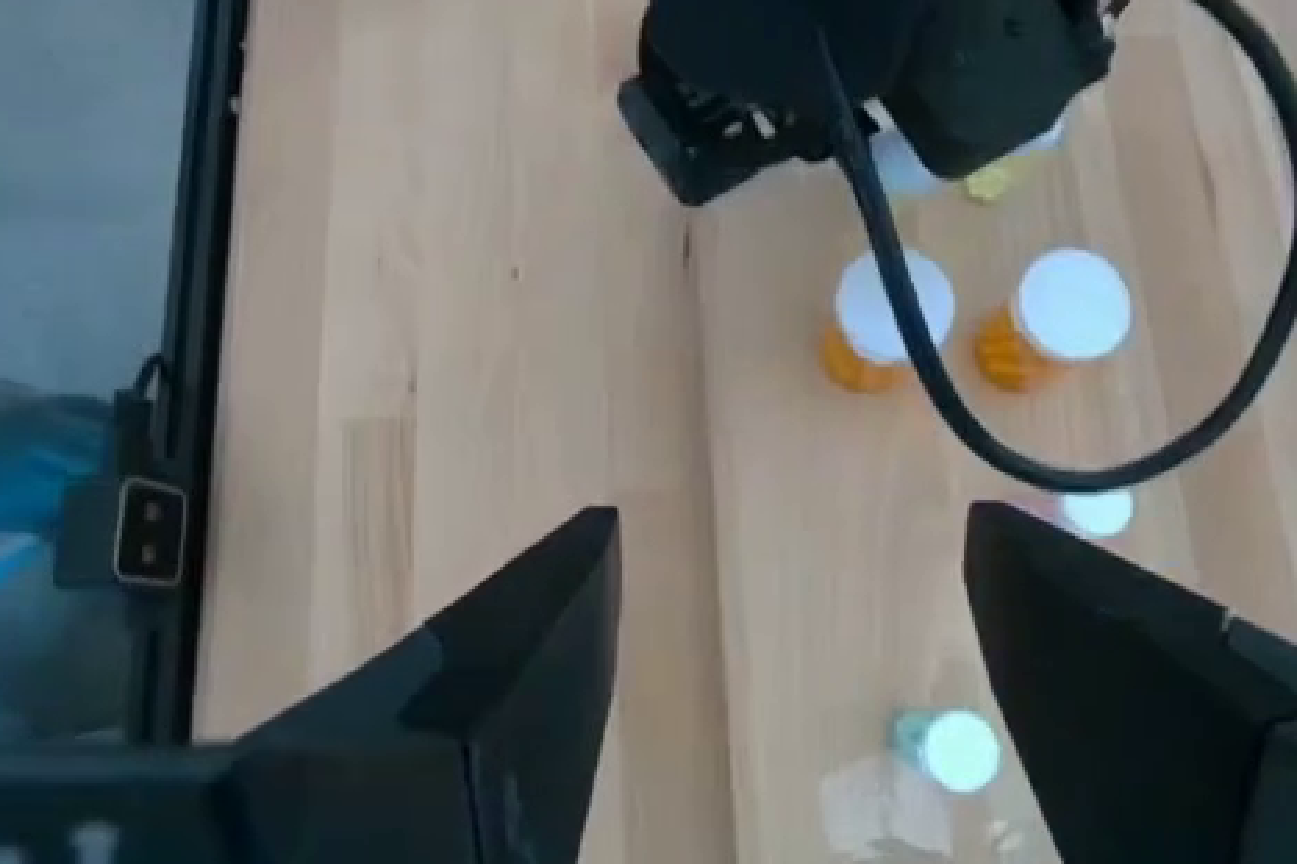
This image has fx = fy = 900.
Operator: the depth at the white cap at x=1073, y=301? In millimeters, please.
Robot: 349 mm
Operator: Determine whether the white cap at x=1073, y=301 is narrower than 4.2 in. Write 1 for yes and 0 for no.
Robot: 1
